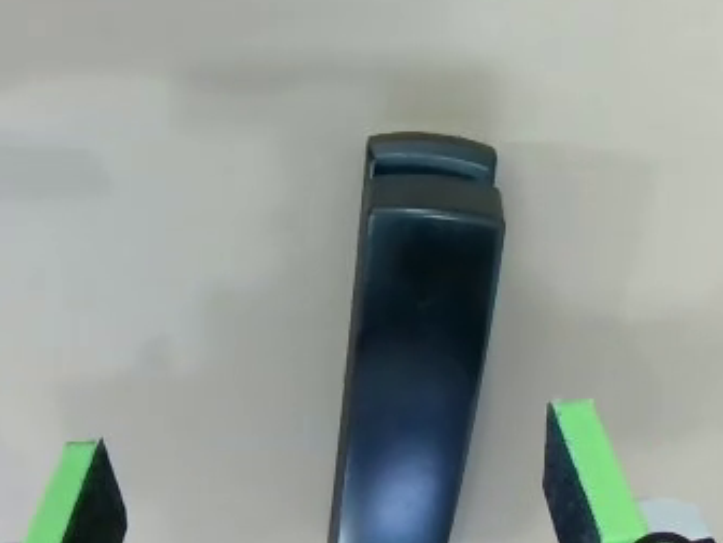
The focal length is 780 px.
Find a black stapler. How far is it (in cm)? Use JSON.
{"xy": [429, 253], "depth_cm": 14.8}
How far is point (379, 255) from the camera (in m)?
0.150
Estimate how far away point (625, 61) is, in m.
0.185
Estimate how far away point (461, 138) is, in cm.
19.6
